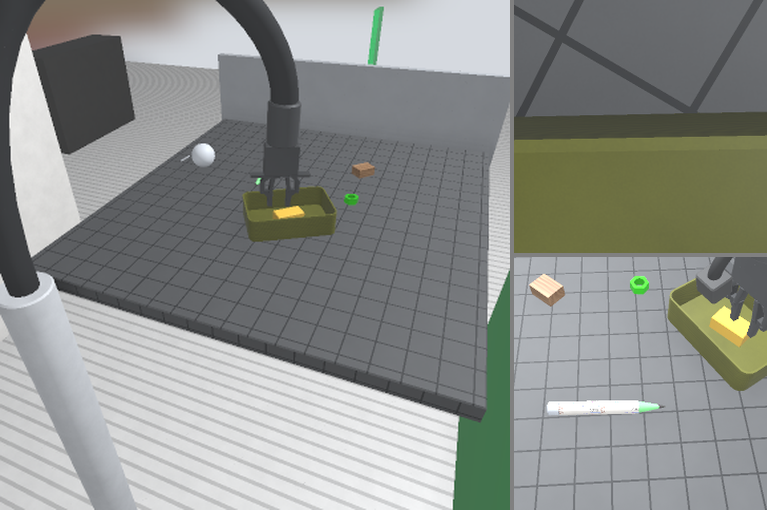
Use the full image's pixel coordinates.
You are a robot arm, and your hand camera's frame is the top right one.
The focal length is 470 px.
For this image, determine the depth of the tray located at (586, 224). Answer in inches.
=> 5.5 in
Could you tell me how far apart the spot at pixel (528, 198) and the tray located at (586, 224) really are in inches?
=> 0.8 in
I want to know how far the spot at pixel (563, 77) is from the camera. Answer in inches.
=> 5.4 in
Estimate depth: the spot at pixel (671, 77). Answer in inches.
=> 5.3 in
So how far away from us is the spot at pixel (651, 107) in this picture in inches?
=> 5.4 in
